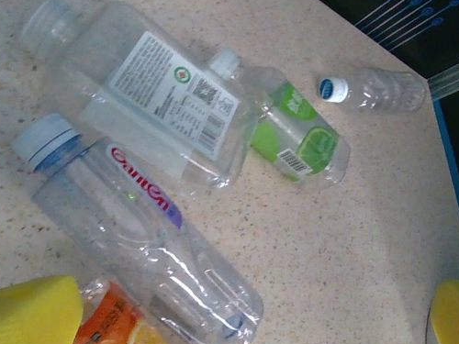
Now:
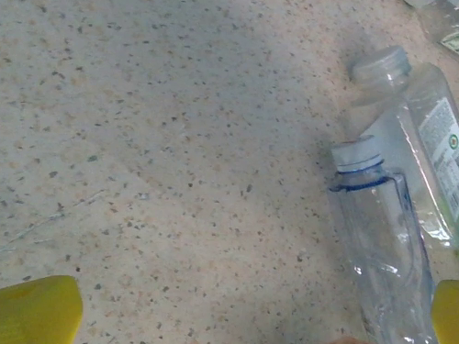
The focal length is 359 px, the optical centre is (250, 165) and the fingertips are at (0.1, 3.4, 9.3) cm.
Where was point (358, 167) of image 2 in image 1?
[45, 154]
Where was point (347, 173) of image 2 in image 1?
[41, 165]
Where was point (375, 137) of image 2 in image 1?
[59, 112]
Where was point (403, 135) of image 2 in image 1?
[91, 98]
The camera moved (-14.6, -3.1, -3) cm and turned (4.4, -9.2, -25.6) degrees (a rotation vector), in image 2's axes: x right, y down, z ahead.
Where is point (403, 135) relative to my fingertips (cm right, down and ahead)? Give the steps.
In image 1: (91, 98)
Lens distortion: small
With the camera's turn undone = (91, 98) rotated by (-4.4, 9.2, 25.6) degrees = (191, 82)
Shift in x = 191 − 403 = -212 px
Pixels from centre = 191 − 250 = -59 px
Depth = (focal length × move right − pixels from centre × move ahead) / shift = (359 × (-14.6) − (-59) × (-3)) / (-212) = (-5241.4 − 177) / (-212) = -5418.4 / (-212) = 25.6 cm
Right of the camera = (x − centre x) × depth / focal length = (403 − 250) × 25.6 / 359 = 10.9 cm
Down from the camera = (y − centre y) × depth / focal length = (135 − 165) × 25.6 / 359 = -2.1 cm
Offset = (right, down, depth) − fingertips = (10.9, -2.1, 25.6) − (0.1, 3.4, 9.3) = (10.8, -5.5, 16.3) cm
Is that point where the fingertips would close? no
